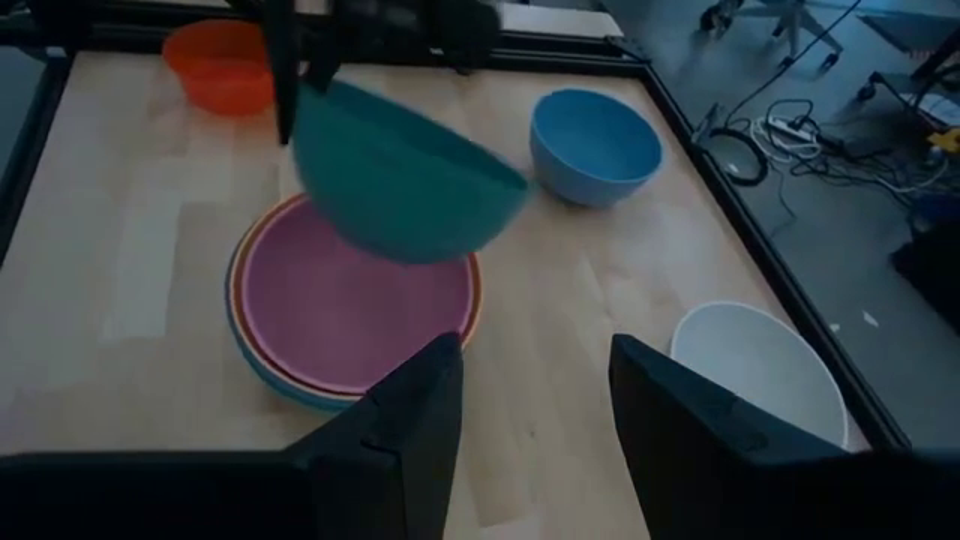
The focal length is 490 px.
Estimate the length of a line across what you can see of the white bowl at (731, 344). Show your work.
True size ≈ 14.1 cm
Edges: (685, 317), (844, 405)
Apparent size = √((844 - 685)² + (405 - 317)²) = 182 px
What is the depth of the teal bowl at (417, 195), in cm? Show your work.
True size ≈ 11.9 cm
Edges: (293, 132), (497, 234)
Apparent size = √((497 - 293)² + (234 - 132)²) = 228 px
Depth = focal length × true size / apparent size = 490 × 11.9 / 228 = 25.6 cm
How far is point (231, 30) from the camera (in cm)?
54.7
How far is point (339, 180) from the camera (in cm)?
24.2
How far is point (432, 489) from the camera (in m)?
0.078
